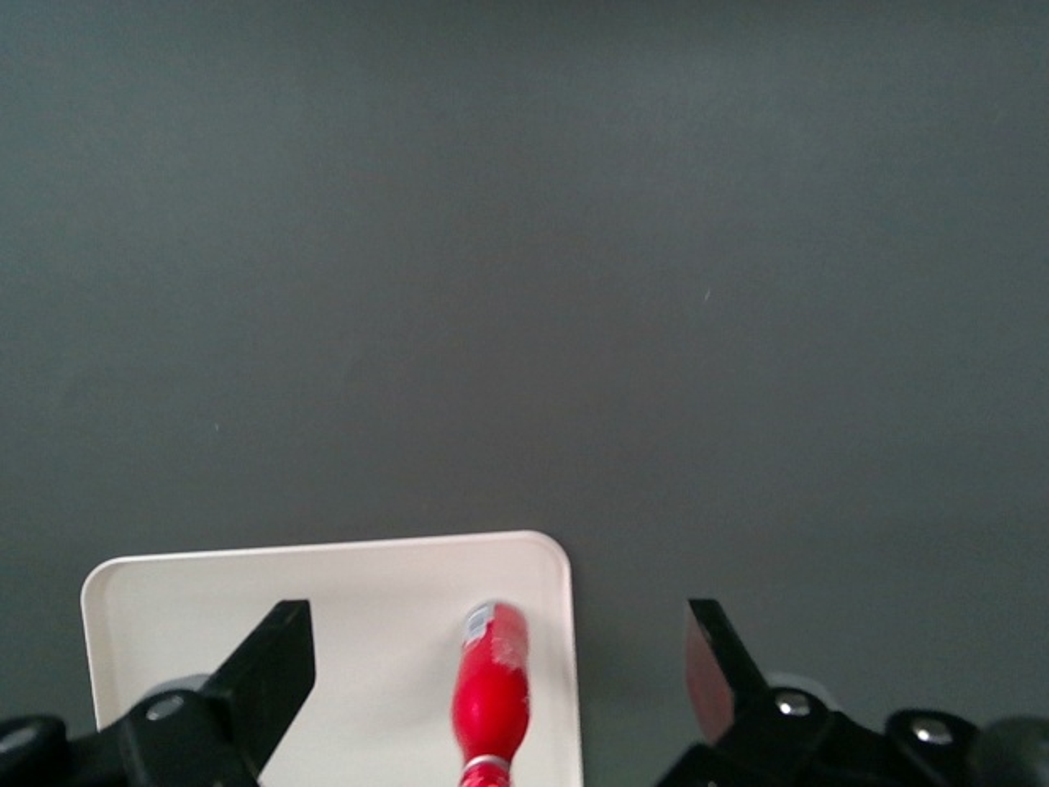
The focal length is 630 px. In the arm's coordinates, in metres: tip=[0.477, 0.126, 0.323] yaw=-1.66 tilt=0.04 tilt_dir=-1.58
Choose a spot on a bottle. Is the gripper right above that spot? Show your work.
Bottle: pixel (492, 707)
Going straight down, the gripper lands at: (502, 409)
Error right in the picture ~ -0.009 m
Error up in the picture ~ -0.156 m
Picture right, in the arm's axes = (cos(yaw), sin(yaw)) = (cos(-1.66), sin(-1.66)) = (-0.089, -0.996)
Picture up, in the arm's axes = (-sin(yaw), cos(yaw)) = (0.996, -0.089)
Move = error right * picture right + error up * picture up = -0.009 * (-0.089, -0.996) + (-0.156) * (0.996, -0.089) = (-0.155, 0.023) m
Goal = tip + move = (0.477, 0.126) + (-0.155, 0.023) = (0.322, 0.149) m
Distance to move = sqrt((-0.155)**2 + 0.023**2) = 0.157 m
Lined up (within 0.02 m)? 0.157 >= 0.02, so no
